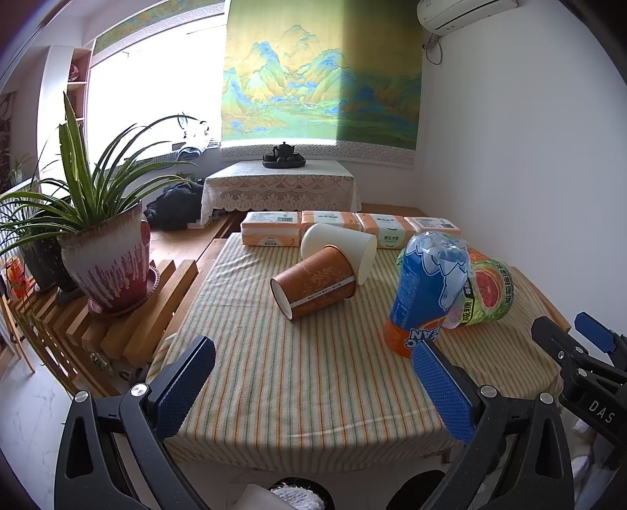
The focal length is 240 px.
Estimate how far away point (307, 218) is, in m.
0.46
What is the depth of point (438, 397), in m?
0.08
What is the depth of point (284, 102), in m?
1.41
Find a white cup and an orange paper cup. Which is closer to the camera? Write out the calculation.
White cup: pixel (357, 246), depth ≈ 31.9 cm
Orange paper cup: pixel (323, 278), depth ≈ 27.2 cm
Compare the depths: 27.2 < 31.9
Answer: orange paper cup
